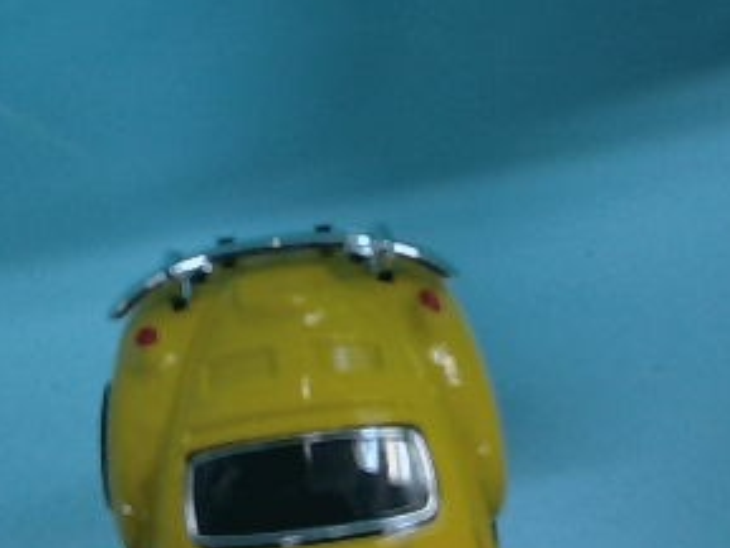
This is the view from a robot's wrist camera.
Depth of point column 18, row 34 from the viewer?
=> The depth of point column 18, row 34 is 20.4 cm.
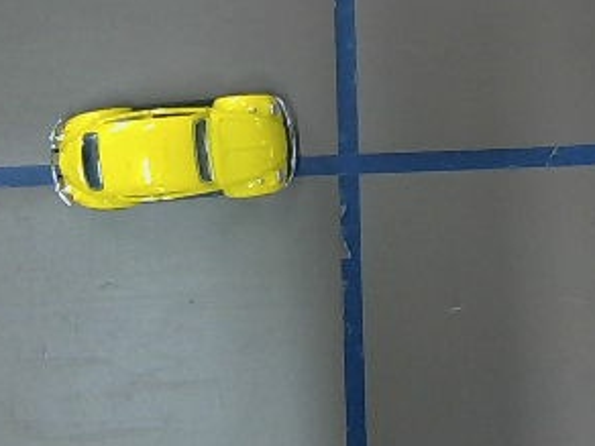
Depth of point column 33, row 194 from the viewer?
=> The depth of point column 33, row 194 is 46.5 cm.
